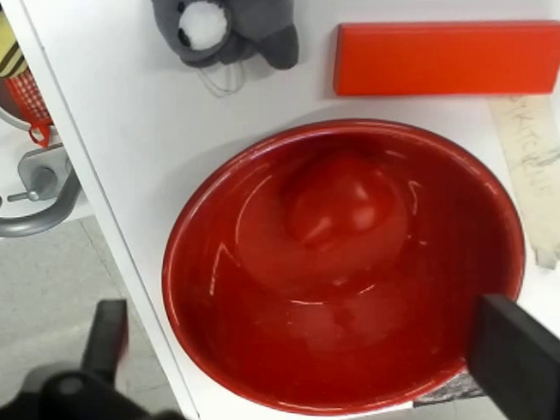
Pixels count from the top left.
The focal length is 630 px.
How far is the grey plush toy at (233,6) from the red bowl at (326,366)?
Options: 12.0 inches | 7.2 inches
7.2 inches

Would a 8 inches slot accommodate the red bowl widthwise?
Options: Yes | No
Yes

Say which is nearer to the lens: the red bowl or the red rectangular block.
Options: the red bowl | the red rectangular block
the red rectangular block

